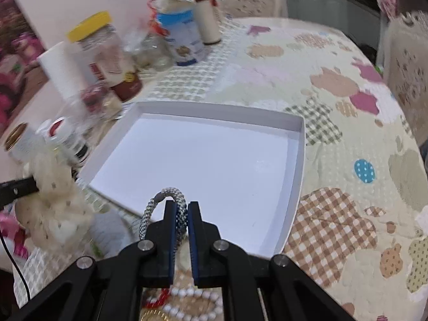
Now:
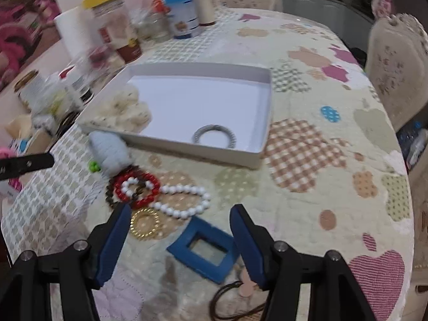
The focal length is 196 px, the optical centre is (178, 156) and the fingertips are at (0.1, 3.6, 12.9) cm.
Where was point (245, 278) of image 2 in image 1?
out of view
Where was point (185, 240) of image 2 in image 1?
out of view
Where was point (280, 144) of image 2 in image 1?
[308, 229]
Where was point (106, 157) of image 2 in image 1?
[108, 252]
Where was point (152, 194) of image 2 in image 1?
[162, 295]
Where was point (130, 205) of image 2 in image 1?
[141, 304]
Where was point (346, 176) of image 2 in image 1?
[374, 257]
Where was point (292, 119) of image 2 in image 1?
[323, 188]
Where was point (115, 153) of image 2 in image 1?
[118, 245]
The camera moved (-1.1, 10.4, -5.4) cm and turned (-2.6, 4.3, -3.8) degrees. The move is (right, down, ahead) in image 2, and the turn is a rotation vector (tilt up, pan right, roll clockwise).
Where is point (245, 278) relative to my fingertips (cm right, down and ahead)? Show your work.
In image 1: out of view, so can't triangulate
Depth: about 15.9 cm
Right of the camera: about 6.7 cm
Down from the camera: about 12.2 cm
Offset = (right, down, depth) - fingertips = (6.7, 12.2, 15.9) - (0.1, 3.6, 12.9) = (6.6, 8.6, 3.0) cm
Is that point where the fingertips would close? no
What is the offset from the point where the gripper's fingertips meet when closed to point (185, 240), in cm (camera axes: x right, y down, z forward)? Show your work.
In image 1: out of view, so can't triangulate
Depth: about 18.4 cm
Right of the camera: about 0.7 cm
Down from the camera: about 8.4 cm
Offset = (right, down, depth) - fingertips = (0.7, 8.4, 18.4) - (0.1, 3.6, 12.9) = (0.6, 4.8, 5.5) cm
Is that point where the fingertips would close? no
